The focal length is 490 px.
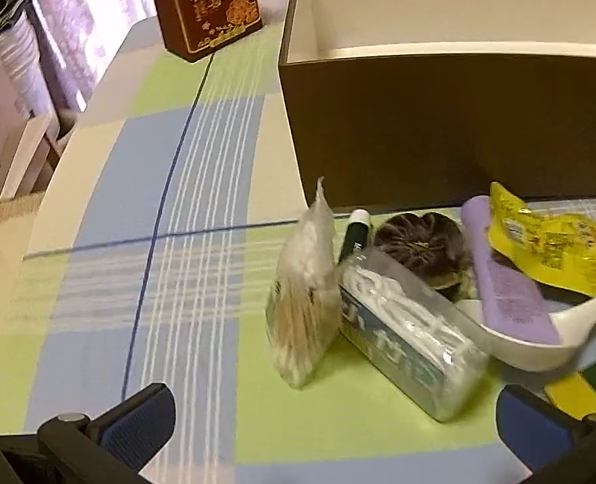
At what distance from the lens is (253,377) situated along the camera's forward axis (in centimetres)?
27.2

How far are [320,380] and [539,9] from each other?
436mm

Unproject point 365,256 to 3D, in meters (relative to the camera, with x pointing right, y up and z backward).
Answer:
(0.034, -0.007, -0.247)

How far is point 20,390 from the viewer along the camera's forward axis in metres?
0.289

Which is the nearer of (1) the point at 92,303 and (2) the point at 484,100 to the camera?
(2) the point at 484,100

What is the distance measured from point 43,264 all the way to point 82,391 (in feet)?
0.437

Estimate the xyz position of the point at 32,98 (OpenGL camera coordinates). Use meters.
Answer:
(-0.825, 0.449, -1.321)

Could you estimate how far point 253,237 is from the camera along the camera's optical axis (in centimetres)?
34.5

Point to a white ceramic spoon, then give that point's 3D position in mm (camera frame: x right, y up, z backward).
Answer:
[564, 320], at (149, -43, -246)

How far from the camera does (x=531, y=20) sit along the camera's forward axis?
1.458ft

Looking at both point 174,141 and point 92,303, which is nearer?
point 92,303

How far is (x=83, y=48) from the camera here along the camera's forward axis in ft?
4.863

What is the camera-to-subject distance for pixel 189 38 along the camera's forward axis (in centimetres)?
51.0

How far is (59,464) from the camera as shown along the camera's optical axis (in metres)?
0.077

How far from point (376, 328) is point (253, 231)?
0.146 metres

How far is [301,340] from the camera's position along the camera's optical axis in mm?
247

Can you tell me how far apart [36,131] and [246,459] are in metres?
1.268

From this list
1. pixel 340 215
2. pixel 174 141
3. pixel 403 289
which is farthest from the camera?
pixel 174 141
